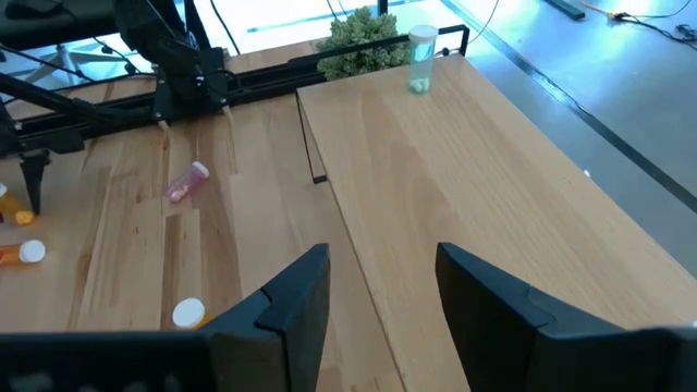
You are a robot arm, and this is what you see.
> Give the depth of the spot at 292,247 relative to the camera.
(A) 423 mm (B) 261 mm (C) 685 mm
A
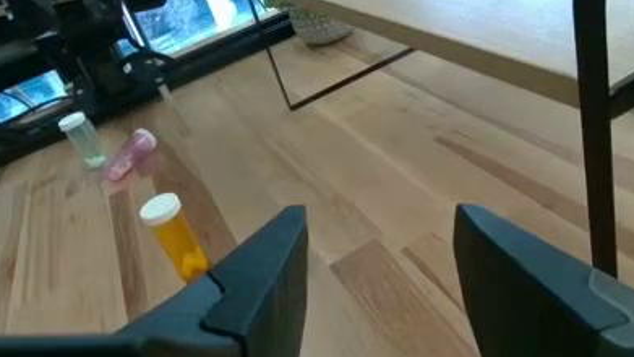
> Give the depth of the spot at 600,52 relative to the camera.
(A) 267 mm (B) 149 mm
B
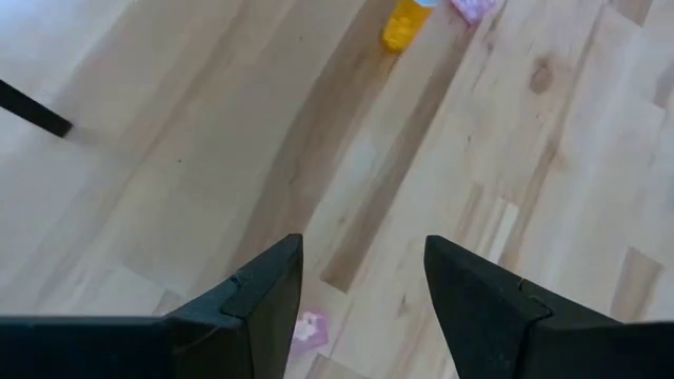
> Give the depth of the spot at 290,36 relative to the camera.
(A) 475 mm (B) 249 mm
B
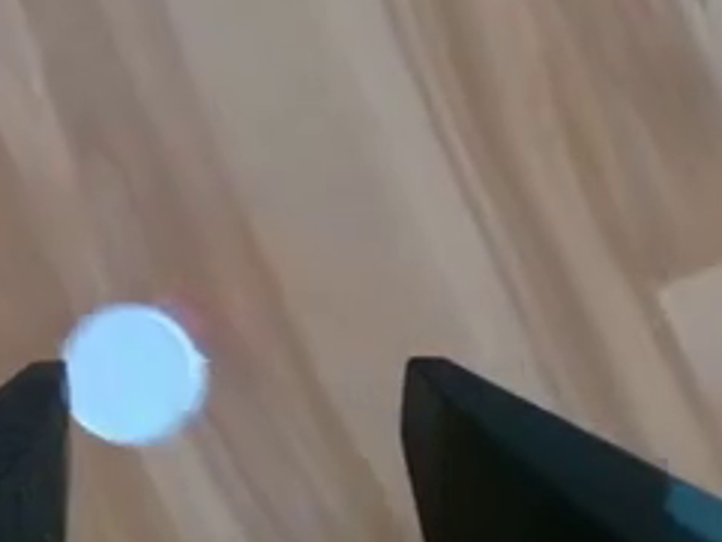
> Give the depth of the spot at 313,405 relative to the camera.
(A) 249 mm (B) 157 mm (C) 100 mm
A
